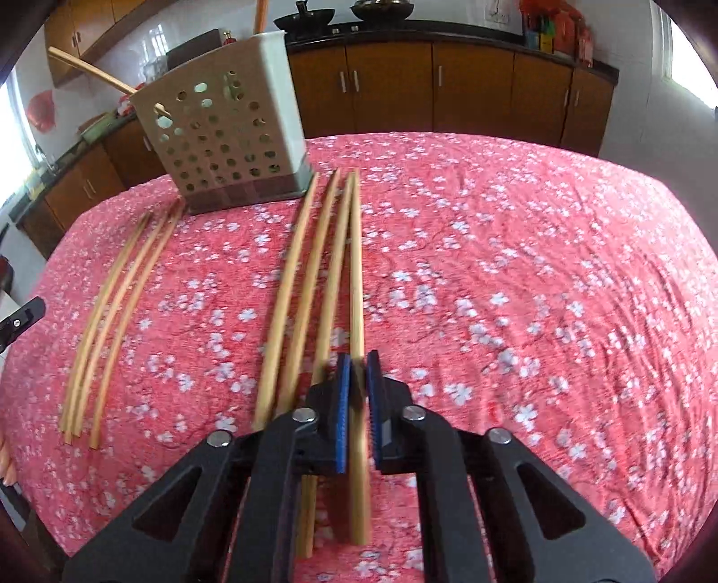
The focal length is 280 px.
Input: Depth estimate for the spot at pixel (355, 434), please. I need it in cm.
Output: approximately 10.8 centimeters
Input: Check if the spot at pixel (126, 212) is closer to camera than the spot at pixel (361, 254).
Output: nope
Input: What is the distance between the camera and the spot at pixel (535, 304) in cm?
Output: approximately 14.0 centimeters
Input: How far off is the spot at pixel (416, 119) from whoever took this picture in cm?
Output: approximately 113.8 centimeters
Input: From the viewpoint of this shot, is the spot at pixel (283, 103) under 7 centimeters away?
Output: nope
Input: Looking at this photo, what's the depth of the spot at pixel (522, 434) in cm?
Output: approximately 9.9 centimeters
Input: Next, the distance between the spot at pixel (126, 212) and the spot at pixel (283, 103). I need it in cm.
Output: approximately 30.9 centimeters
